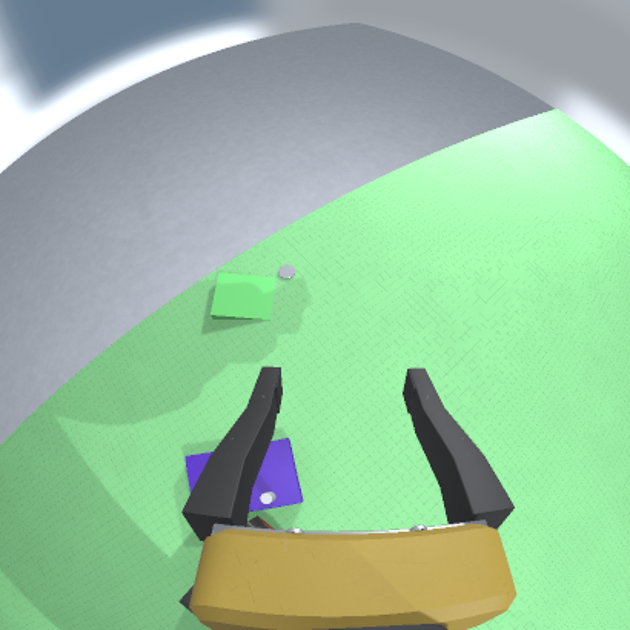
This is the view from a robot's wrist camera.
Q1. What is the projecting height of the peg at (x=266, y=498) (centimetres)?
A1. around 2.1 cm

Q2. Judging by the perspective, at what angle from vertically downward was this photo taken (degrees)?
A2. around 28°

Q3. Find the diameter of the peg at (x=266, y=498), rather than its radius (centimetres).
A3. around 0.9 cm

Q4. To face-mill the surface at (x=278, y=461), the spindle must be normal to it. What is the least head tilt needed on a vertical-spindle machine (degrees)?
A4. around 0°

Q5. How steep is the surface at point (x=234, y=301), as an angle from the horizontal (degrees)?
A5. around 10°

